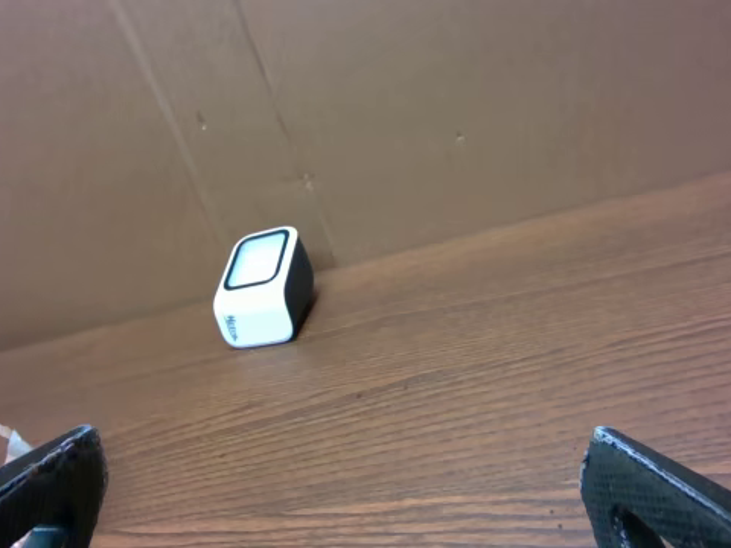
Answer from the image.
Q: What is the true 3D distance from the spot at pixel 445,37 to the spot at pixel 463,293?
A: 27.3 centimeters
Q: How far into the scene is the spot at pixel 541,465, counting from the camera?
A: 30.0 centimeters
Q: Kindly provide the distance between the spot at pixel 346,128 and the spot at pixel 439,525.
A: 44.2 centimeters
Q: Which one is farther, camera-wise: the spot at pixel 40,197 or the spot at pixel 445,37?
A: the spot at pixel 40,197
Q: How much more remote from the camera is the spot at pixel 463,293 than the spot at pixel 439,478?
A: 18.9 centimeters
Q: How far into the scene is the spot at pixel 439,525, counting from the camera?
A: 28.5 centimeters
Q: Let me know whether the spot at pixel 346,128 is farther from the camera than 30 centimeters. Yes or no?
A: yes
